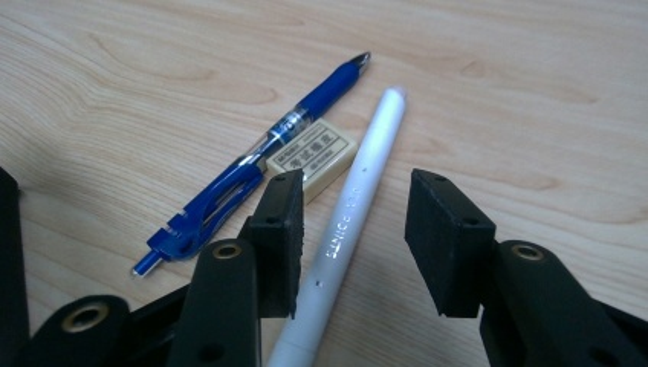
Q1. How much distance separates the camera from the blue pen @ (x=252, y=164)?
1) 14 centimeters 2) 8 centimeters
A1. 1) 14 centimeters

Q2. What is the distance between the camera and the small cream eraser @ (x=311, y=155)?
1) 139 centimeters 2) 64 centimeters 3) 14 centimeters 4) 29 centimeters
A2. 3) 14 centimeters

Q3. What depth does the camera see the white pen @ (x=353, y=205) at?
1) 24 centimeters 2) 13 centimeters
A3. 2) 13 centimeters

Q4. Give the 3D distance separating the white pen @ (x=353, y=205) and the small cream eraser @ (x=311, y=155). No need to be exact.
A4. 3 centimeters

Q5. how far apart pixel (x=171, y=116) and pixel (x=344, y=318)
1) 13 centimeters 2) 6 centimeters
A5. 1) 13 centimeters

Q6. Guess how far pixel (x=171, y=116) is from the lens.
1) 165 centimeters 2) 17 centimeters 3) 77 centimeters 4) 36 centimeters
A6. 2) 17 centimeters

